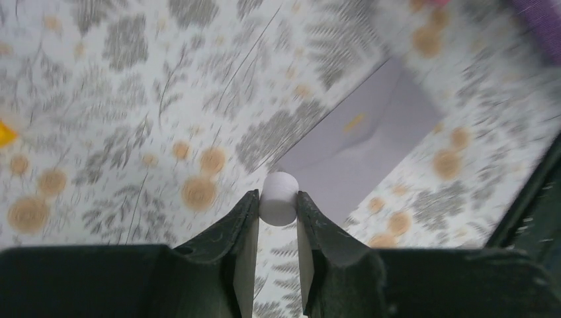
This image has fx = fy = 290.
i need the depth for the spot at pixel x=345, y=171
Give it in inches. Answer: 14.2 in.
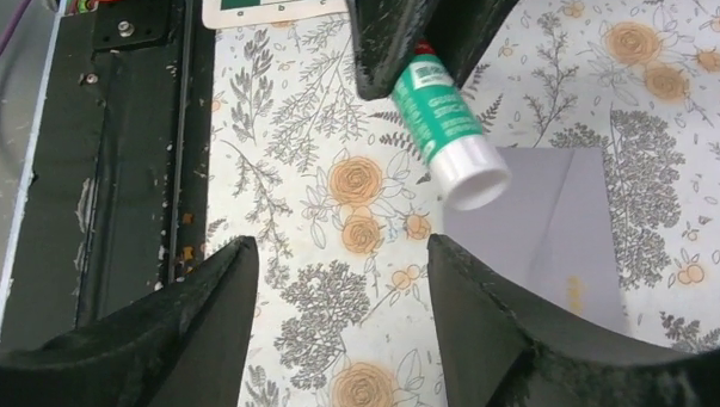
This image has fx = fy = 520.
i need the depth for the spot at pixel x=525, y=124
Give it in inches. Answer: 15.0 in.
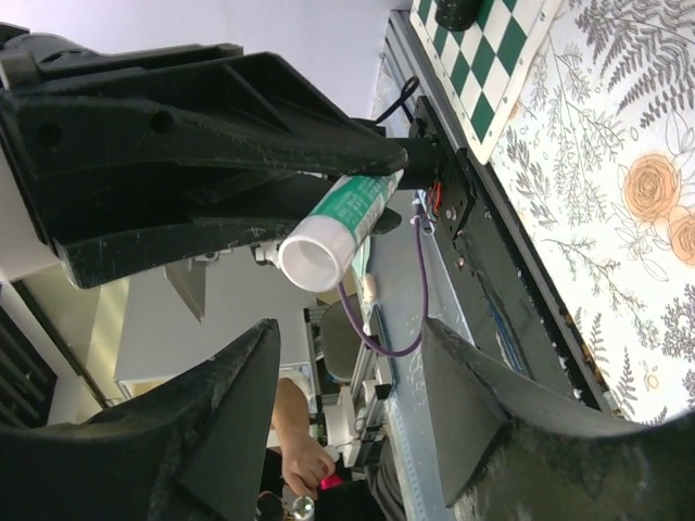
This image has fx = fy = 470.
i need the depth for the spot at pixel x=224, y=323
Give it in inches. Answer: 97.1 in.
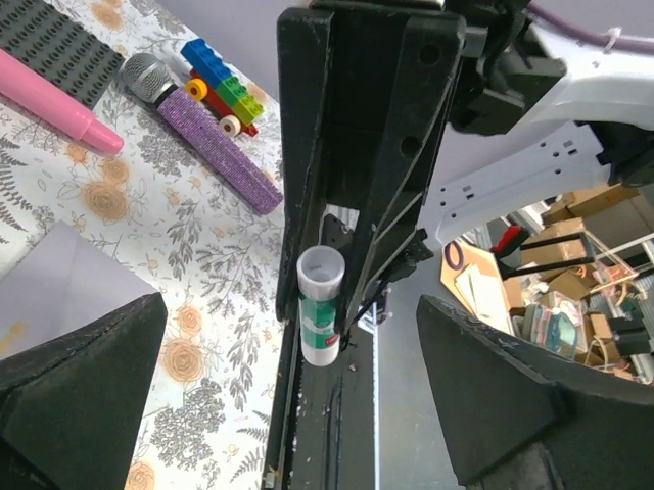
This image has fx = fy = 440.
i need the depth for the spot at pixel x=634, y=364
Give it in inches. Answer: 135.0 in.
